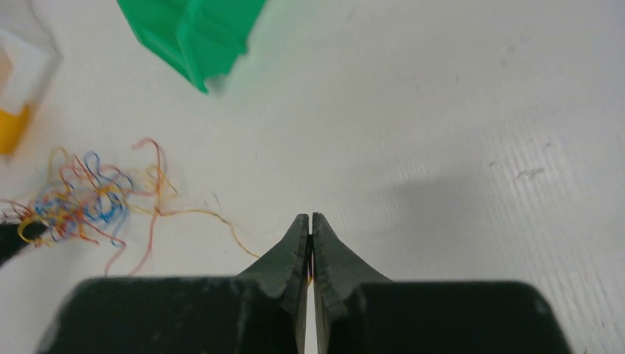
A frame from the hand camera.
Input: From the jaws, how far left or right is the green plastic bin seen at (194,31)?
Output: 96 millimeters to the left
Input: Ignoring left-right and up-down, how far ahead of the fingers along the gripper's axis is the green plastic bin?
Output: 187 millimeters
